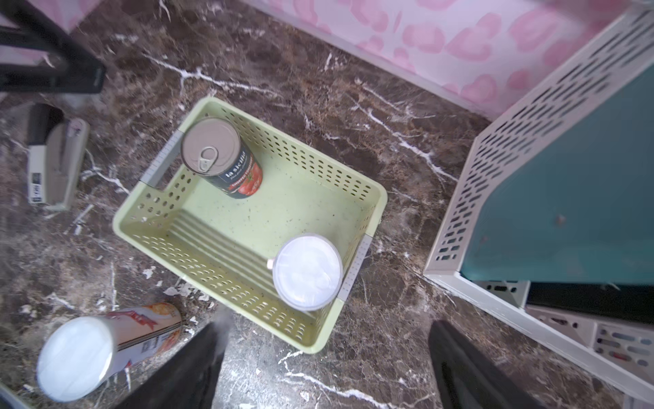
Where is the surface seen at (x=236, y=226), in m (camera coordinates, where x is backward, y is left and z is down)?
(-0.368, 0.140, 0.031)

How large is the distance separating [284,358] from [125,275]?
26.9 cm

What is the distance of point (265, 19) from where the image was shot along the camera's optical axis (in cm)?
47.5

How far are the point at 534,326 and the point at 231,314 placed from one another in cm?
40.2

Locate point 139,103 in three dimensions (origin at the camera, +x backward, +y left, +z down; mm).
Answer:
(-420, 340, -175)

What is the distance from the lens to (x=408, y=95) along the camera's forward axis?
439 millimetres

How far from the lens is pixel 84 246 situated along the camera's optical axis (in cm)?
35.7

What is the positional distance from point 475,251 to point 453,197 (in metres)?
0.147

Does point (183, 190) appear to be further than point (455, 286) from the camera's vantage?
Yes

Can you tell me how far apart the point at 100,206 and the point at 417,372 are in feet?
1.796

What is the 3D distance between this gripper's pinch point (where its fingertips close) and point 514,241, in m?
0.211

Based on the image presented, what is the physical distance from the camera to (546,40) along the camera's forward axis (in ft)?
1.090

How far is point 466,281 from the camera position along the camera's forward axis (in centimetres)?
27.1

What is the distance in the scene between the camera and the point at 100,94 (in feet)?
1.382

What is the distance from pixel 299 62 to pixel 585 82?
1.341 ft

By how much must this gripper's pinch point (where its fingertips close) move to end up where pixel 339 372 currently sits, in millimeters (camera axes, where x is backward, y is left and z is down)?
(-229, -21, 170)

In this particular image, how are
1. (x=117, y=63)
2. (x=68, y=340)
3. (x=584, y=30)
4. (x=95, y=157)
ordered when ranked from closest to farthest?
1. (x=68, y=340)
2. (x=584, y=30)
3. (x=95, y=157)
4. (x=117, y=63)

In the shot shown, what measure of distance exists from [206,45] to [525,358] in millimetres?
743

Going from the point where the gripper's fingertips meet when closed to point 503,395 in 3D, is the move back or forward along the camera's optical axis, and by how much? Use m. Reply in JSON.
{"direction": "back", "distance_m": 0.035}

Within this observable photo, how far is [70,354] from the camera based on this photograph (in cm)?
21.6

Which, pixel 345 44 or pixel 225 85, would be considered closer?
pixel 225 85

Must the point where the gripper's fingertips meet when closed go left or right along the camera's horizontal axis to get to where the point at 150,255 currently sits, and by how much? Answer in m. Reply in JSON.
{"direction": "left", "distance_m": 0.209}

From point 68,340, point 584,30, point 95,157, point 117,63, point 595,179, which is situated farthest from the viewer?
point 117,63

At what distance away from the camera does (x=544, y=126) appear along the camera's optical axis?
0.251 m

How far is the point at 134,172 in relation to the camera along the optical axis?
38.8 centimetres

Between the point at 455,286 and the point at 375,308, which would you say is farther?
the point at 375,308

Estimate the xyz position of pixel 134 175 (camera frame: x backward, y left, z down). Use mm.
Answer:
(-387, 322, -47)
